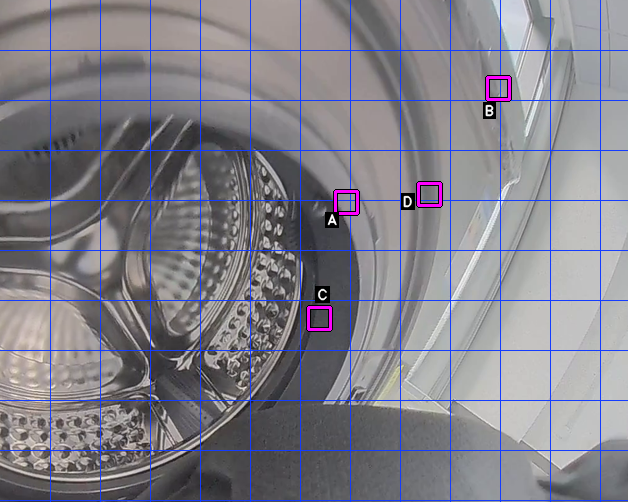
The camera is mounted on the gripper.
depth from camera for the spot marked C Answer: Around 0.269 meters
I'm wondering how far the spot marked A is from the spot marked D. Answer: Around 0.093 meters
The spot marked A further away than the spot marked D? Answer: No
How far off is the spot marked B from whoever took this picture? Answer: Around 0.255 meters
